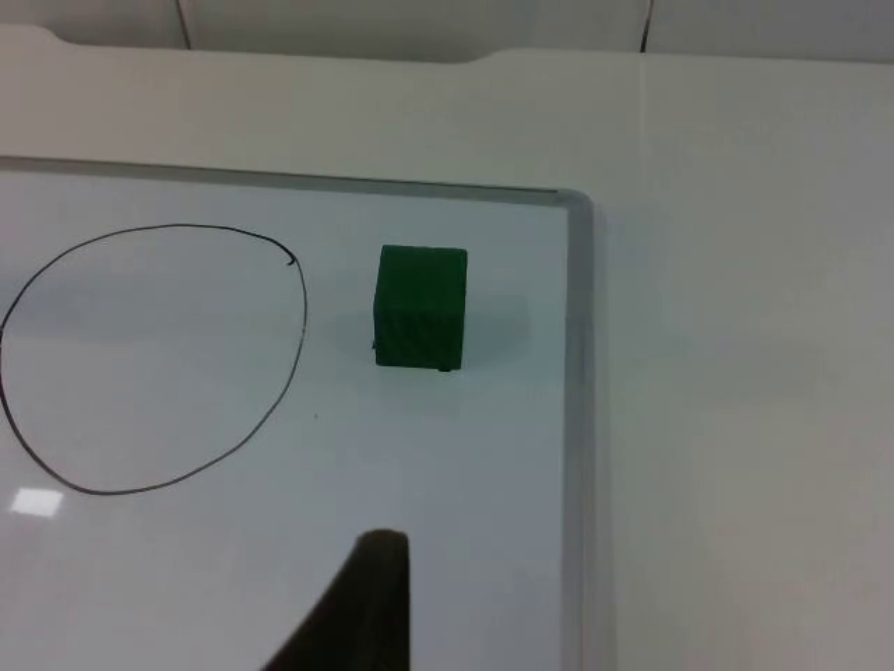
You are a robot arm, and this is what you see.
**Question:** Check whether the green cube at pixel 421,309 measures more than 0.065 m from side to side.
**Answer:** No.

